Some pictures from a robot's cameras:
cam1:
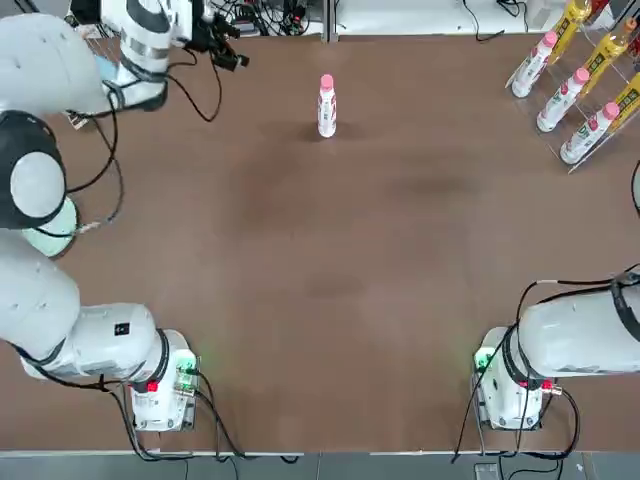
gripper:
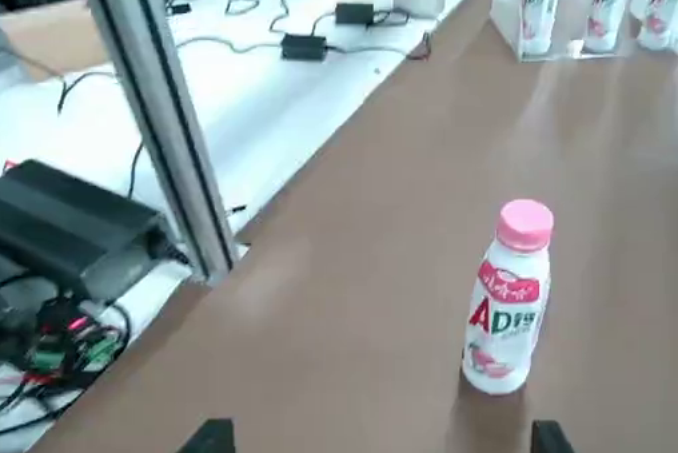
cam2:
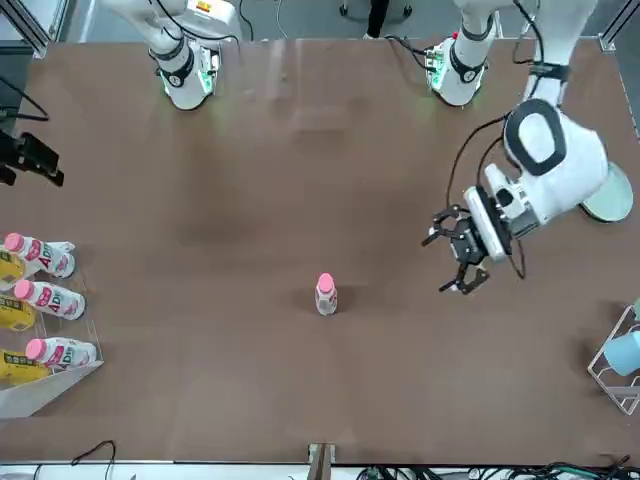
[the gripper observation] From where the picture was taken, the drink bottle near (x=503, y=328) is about 0.43 m away.
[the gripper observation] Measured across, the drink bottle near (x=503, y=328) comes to 0.06 m.
